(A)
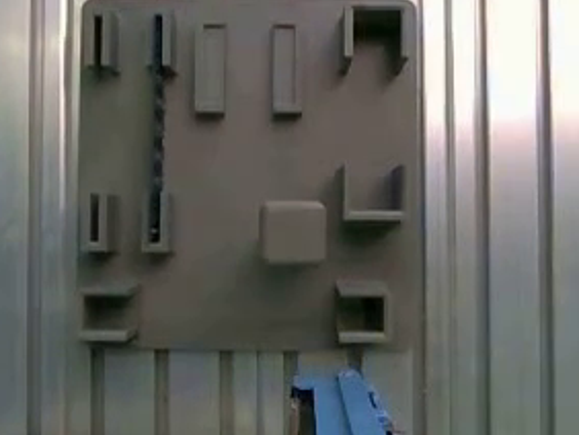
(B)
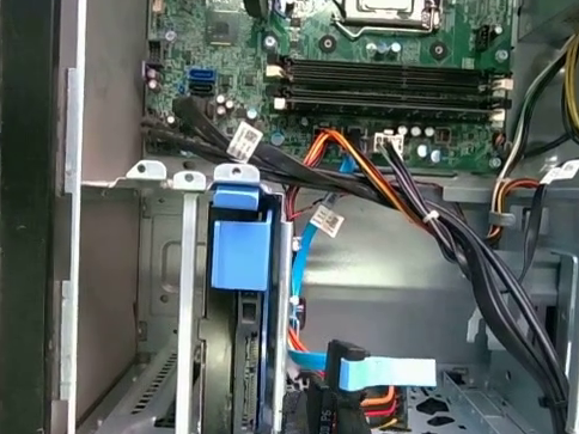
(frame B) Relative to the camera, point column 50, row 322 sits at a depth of 0.167 meters.
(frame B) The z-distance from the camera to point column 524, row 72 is 0.327 meters.
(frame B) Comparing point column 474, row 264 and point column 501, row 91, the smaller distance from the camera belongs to point column 474, row 264.
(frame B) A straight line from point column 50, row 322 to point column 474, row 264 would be 0.200 meters long.
